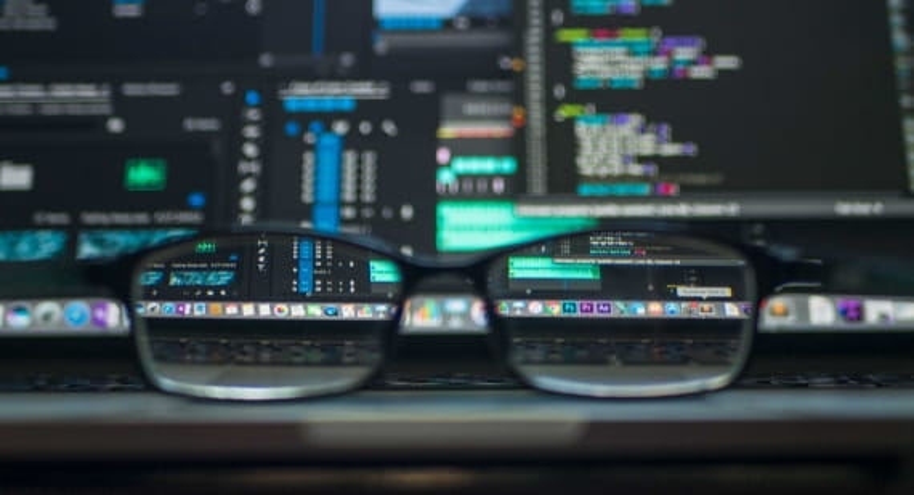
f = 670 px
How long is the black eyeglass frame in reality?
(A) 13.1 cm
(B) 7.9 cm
(A) 13.1 cm

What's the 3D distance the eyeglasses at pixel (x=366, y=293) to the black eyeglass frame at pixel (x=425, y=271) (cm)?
1.4 cm.

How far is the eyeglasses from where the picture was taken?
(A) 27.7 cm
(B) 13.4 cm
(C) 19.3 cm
(B) 13.4 cm

